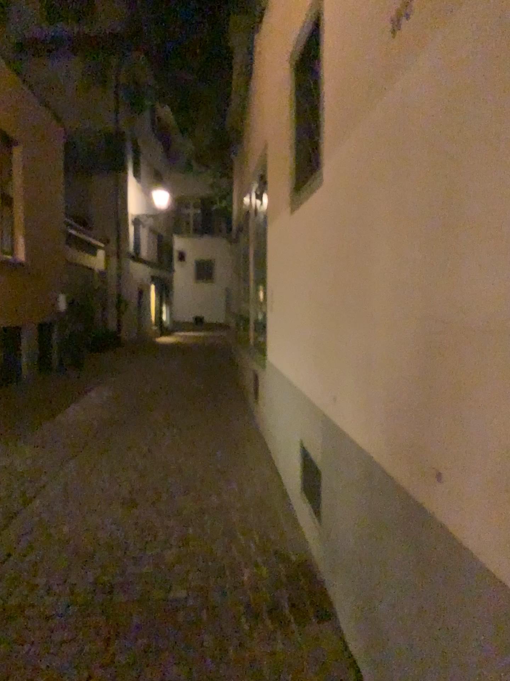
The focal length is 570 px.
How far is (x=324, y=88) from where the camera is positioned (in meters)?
2.85

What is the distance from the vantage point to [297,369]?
3.80 meters

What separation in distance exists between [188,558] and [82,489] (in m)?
1.58

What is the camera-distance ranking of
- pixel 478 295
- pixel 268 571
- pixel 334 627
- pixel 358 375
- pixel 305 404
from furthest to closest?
1. pixel 305 404
2. pixel 268 571
3. pixel 334 627
4. pixel 358 375
5. pixel 478 295

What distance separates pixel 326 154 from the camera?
287 centimetres

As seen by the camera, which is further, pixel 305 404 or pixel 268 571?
pixel 305 404

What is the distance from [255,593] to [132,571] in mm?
714

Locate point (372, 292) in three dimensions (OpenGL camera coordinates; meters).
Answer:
(0.45, 0.15, -2.16)

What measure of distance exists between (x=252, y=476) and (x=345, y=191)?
9.66ft

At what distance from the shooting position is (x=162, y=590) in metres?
2.94

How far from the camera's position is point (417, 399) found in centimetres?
169

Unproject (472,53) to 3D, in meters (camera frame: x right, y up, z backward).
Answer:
(0.51, 0.65, -1.33)

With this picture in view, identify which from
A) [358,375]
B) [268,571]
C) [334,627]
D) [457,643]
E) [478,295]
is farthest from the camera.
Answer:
[268,571]

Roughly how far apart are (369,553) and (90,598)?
1529 mm

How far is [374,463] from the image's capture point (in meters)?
2.10

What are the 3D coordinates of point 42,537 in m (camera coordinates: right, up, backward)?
(-1.34, -1.29, -3.62)

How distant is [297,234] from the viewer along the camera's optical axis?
400cm

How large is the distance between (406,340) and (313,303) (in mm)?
1480

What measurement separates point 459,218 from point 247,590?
7.44ft

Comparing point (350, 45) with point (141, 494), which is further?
point (141, 494)

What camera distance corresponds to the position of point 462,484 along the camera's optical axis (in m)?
1.38

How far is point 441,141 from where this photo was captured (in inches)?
59.1

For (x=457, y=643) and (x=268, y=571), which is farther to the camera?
(x=268, y=571)
